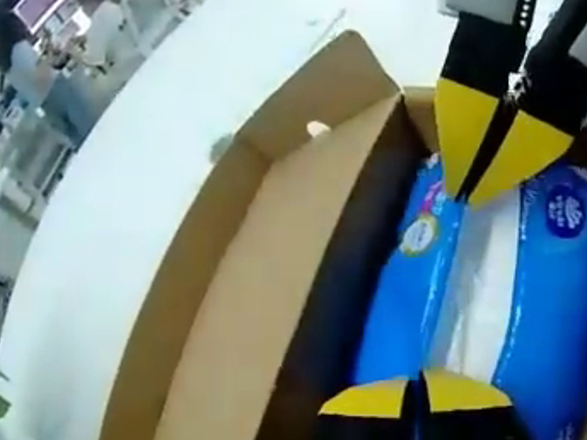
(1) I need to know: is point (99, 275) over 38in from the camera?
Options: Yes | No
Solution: No
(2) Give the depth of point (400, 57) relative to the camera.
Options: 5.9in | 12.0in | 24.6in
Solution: 12.0in
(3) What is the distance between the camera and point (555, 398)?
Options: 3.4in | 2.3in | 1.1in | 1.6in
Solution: 3.4in
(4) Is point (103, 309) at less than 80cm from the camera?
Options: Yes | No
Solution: Yes
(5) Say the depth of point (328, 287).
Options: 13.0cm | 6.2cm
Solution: 13.0cm
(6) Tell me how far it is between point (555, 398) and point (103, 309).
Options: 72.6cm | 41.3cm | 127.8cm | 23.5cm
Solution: 41.3cm
